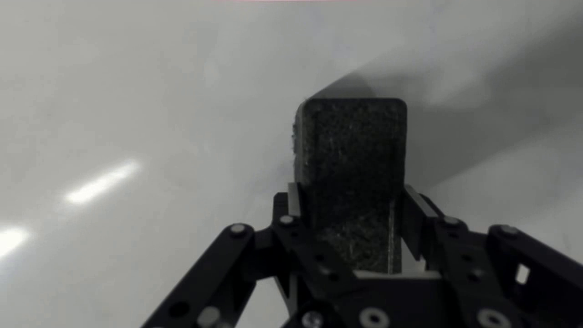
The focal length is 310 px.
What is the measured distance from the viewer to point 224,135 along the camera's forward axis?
16.8 cm

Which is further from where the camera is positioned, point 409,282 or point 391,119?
point 391,119

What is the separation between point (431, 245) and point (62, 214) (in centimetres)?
17.9

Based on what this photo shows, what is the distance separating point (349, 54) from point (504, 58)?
8.9 centimetres

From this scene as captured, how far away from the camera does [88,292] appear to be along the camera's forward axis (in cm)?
17.3

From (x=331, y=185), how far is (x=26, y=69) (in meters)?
0.155

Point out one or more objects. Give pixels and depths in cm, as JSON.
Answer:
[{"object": "black rectangular eraser", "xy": [355, 146], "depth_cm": 14.8}]

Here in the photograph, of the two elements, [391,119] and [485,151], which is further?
[485,151]

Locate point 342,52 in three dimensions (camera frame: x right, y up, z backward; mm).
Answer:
(30, 60, -167)

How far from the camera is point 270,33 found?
0.527ft

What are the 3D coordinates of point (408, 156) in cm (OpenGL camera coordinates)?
(7.1, 0.4, -18.1)

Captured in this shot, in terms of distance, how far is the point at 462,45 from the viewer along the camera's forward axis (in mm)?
173

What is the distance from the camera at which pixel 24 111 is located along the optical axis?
152 mm

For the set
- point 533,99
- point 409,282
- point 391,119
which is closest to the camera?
point 409,282

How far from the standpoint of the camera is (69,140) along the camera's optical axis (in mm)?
157

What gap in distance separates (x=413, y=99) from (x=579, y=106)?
0.099m

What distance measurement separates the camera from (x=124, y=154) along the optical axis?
0.162m

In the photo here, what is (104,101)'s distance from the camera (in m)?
0.156
